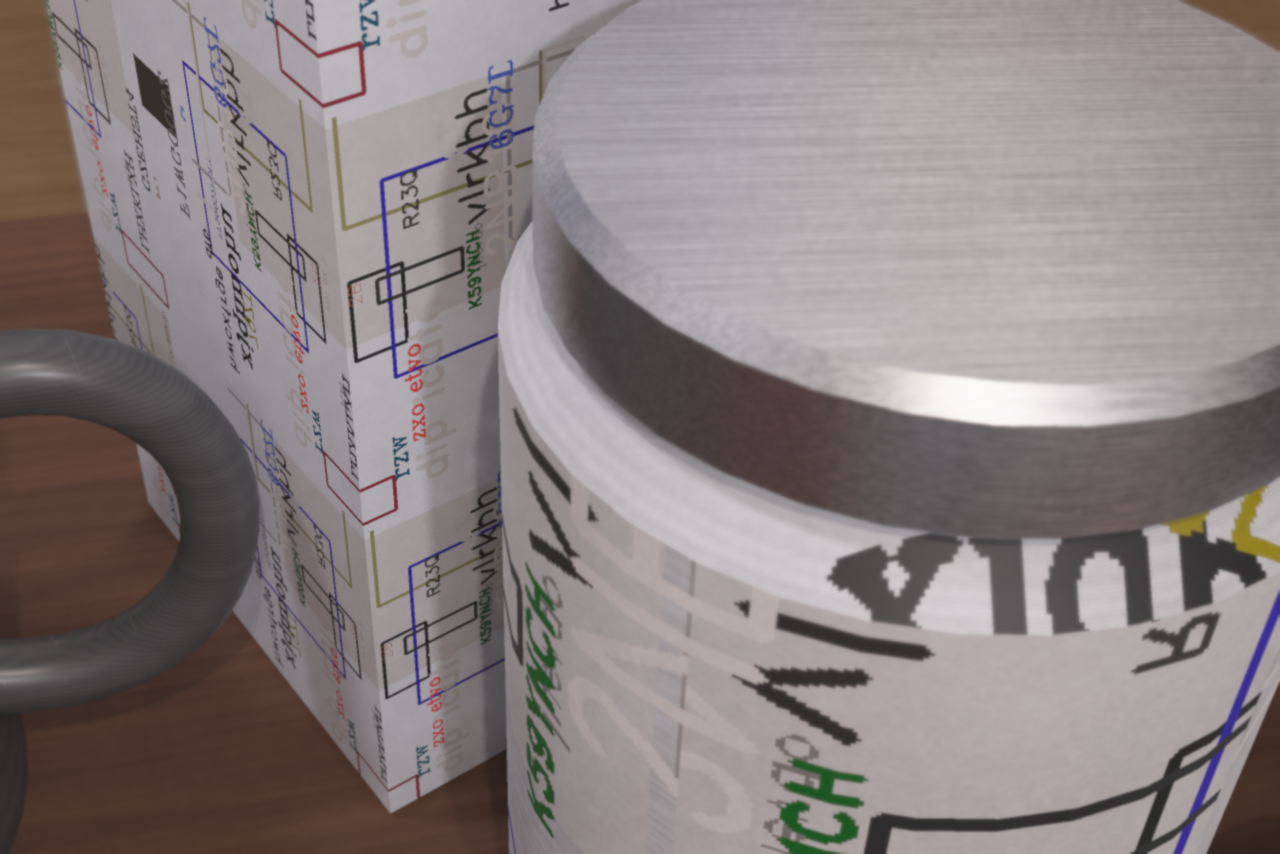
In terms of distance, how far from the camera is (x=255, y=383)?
0.212 m

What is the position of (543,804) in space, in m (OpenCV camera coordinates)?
(-0.010, 0.039, 0.176)

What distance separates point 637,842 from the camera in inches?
6.34

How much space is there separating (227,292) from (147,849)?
0.079 metres

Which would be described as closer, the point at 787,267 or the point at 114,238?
the point at 787,267

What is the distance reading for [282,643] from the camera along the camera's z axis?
247mm

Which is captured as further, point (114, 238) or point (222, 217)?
point (114, 238)

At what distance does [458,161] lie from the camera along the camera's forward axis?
17.8 cm

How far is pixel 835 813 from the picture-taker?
0.474 ft

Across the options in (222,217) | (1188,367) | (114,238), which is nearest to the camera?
(1188,367)

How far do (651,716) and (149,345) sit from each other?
0.125m

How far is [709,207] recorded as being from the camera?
13.5 cm

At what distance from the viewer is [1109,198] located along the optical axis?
13.8 centimetres

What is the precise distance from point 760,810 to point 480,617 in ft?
0.272

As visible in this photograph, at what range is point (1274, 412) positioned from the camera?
4.93 inches

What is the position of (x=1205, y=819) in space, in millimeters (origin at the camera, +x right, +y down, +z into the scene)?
(53, 37, 162)

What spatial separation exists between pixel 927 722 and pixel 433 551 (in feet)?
0.294

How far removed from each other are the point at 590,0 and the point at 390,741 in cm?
10.3

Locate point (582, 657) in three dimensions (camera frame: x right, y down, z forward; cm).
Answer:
(-0.5, 2.1, 15.3)

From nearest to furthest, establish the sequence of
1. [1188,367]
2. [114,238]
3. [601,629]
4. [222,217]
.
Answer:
[1188,367] → [601,629] → [222,217] → [114,238]

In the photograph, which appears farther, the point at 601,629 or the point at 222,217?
the point at 222,217

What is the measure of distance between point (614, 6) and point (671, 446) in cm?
6.4

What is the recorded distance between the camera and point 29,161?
1.876 meters
